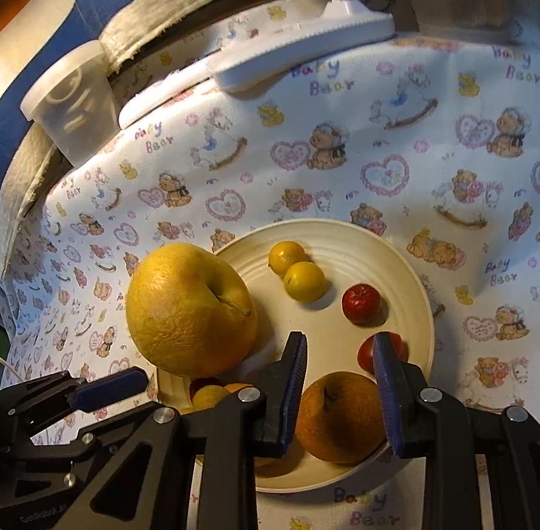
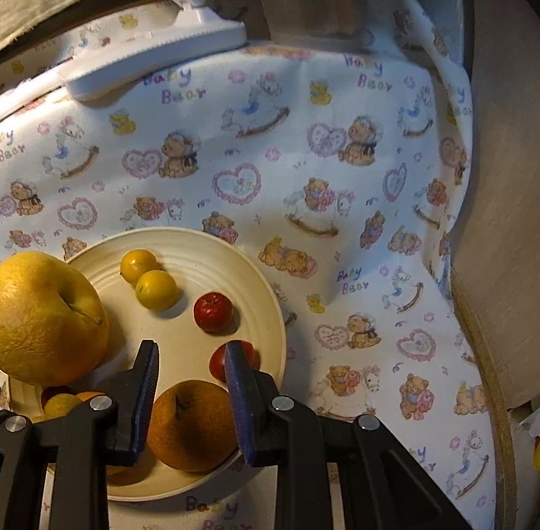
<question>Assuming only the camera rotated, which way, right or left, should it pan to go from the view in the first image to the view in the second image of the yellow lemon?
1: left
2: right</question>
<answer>2</answer>
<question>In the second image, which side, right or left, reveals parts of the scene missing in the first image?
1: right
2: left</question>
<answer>1</answer>
